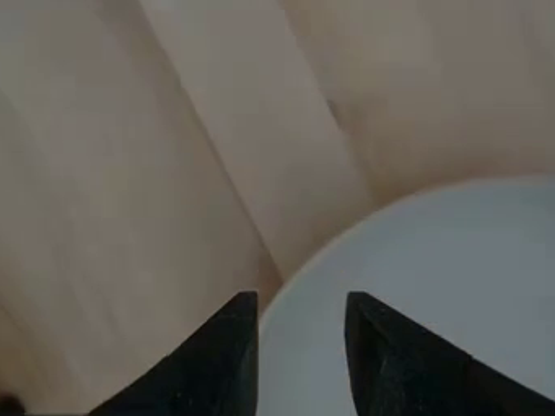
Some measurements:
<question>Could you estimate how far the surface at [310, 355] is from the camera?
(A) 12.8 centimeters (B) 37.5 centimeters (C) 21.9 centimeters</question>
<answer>(C)</answer>
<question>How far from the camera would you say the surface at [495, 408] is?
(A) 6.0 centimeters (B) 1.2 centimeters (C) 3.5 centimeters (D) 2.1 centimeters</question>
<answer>(A)</answer>
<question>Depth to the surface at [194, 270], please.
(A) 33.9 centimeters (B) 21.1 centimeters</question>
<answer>(B)</answer>
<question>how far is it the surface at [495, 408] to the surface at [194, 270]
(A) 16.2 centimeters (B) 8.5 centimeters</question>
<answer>(A)</answer>
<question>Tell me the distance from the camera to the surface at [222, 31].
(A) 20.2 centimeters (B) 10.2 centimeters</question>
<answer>(A)</answer>
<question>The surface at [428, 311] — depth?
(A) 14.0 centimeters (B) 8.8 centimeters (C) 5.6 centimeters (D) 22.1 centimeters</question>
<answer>(D)</answer>
